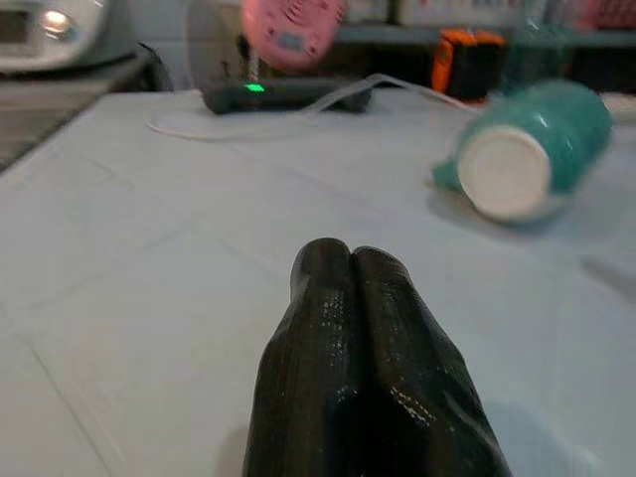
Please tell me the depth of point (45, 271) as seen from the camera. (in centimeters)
Roughly 21.5 centimeters
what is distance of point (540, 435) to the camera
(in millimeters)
Roughly 146 millimeters
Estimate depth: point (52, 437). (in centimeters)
Roughly 13.9 centimeters
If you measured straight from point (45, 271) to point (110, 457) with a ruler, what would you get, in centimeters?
Roughly 12.6 centimeters
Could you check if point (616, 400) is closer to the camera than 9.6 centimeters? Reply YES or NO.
NO
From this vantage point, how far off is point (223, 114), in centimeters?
Roughly 46.7 centimeters
